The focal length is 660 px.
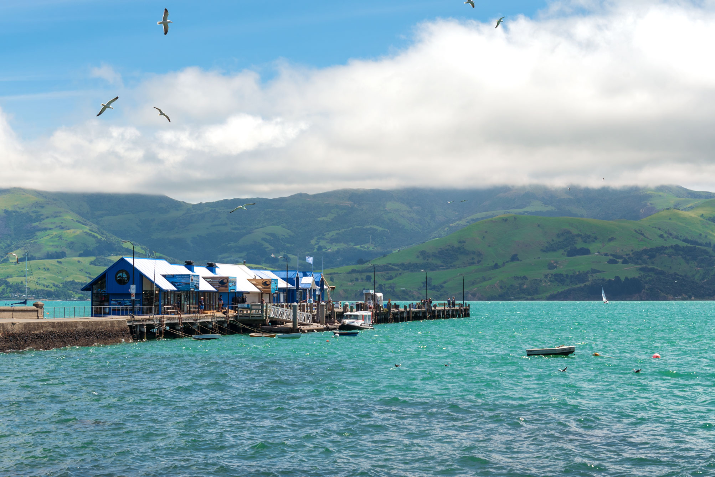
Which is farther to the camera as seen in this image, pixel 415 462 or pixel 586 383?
pixel 586 383

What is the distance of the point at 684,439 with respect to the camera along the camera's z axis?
30529mm

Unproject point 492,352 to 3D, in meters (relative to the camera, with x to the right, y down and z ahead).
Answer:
(15.75, 13.27, 76.37)

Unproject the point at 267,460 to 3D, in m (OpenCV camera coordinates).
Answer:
(-3.70, 9.18, 27.36)

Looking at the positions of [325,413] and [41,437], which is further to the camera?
[325,413]

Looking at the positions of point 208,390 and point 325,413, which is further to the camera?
point 208,390

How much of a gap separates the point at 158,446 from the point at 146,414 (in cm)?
724

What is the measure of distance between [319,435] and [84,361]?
35.8m

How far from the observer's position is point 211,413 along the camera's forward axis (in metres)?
36.7

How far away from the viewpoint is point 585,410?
37415mm

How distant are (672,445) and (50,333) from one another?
60308 mm

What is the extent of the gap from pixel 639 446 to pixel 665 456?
1610mm

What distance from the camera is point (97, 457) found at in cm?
2756

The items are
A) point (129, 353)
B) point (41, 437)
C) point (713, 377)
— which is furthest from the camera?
point (129, 353)

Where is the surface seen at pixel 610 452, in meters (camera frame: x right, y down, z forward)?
(10.86, 9.18, 28.03)

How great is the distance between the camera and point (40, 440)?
30.4m

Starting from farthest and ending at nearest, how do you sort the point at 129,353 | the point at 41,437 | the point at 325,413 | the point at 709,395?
the point at 129,353 → the point at 709,395 → the point at 325,413 → the point at 41,437

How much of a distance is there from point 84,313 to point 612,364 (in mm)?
59894

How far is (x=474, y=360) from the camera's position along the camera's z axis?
6601cm

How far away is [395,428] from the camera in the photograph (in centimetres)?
3300

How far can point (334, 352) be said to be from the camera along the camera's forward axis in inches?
2939

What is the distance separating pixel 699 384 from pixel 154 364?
44.3 metres

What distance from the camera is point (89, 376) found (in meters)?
49.6
